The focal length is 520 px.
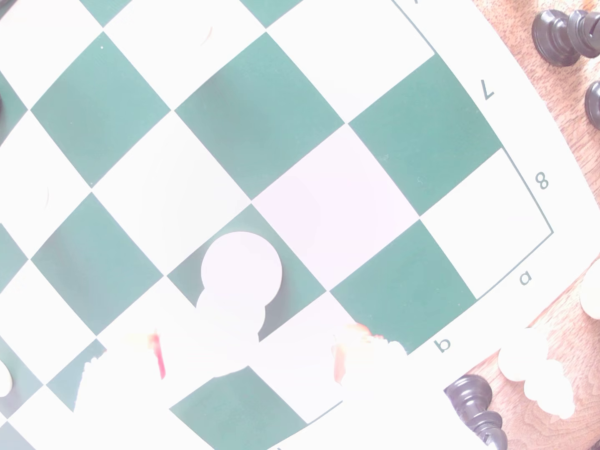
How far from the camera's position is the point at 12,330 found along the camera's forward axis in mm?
163

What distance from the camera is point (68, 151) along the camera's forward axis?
0.486ft

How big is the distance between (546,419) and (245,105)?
0.562 feet

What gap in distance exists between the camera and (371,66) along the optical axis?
0.144m

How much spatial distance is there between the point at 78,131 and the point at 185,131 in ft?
0.117

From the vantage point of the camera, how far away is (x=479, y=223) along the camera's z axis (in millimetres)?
155

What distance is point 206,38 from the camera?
0.462 feet

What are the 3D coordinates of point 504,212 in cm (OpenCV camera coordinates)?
(6.6, -0.4, 15.5)

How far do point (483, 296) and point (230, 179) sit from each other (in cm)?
9.1

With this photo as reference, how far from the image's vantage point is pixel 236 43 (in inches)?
5.58

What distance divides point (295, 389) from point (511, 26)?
0.468 ft

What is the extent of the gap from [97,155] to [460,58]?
0.381 feet

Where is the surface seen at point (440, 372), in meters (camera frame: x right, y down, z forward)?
(0.050, 0.052, 0.168)

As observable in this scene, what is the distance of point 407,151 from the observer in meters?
0.150

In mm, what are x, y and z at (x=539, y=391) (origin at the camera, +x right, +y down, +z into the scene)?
(77, 53, 140)

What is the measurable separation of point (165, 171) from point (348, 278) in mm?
65

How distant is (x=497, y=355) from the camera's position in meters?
0.169

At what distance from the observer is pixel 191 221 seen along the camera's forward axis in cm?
15.4
